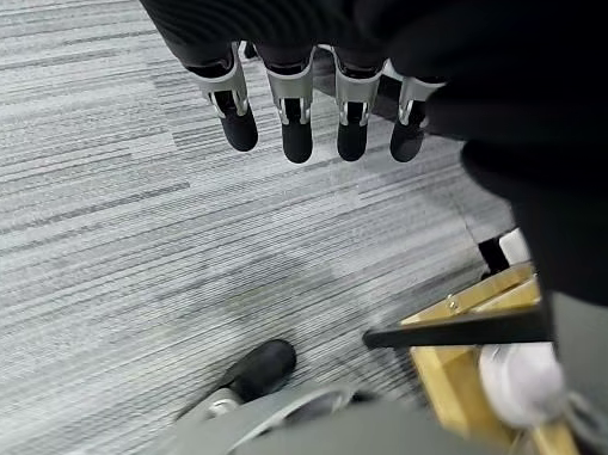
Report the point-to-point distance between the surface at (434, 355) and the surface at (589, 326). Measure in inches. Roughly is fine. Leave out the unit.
22
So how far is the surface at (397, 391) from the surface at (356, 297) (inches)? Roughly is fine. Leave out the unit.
6
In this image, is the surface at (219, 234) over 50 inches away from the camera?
No
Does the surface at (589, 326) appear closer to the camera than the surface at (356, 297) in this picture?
Yes
